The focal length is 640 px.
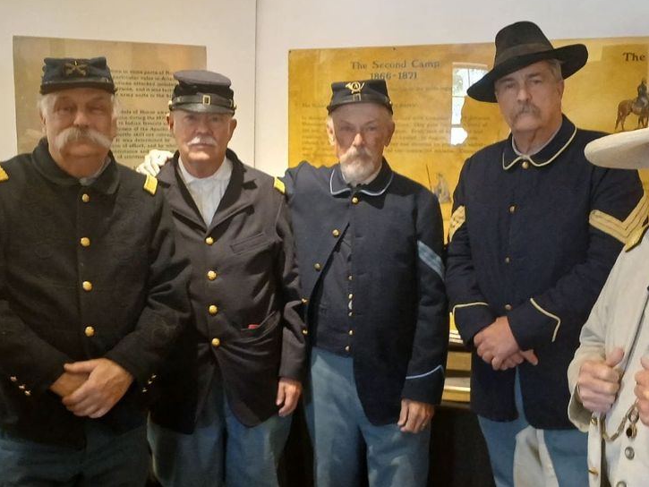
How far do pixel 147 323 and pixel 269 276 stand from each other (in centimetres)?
50

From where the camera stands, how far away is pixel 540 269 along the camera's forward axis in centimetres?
216

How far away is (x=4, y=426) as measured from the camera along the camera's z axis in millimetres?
1930

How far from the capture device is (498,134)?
3.43 m

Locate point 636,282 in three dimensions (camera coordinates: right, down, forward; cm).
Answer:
(81, 10, 171)

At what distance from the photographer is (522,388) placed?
220 cm

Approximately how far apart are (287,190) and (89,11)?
5.97 feet

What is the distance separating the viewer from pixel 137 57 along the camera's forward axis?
139 inches

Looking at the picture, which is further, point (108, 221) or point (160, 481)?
point (160, 481)

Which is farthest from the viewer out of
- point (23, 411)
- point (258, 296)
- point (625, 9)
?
point (625, 9)

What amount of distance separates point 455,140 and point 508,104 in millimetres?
1244

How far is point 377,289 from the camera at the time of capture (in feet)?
7.52

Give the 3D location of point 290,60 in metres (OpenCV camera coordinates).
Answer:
(-0.20, -1.07, 3.70)

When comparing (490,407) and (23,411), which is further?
(490,407)

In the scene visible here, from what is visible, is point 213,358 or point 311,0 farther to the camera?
point 311,0

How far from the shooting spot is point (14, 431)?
1.93 meters

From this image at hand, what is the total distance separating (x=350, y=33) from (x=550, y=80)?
5.35 ft

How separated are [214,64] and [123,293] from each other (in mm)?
2091

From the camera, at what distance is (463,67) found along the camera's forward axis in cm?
341

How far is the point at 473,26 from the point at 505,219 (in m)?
1.57

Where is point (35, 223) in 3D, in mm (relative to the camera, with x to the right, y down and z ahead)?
(-900, -63, 1933)

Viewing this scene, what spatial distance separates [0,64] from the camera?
3.29 metres

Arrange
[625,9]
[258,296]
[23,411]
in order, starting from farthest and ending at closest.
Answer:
[625,9] → [258,296] → [23,411]
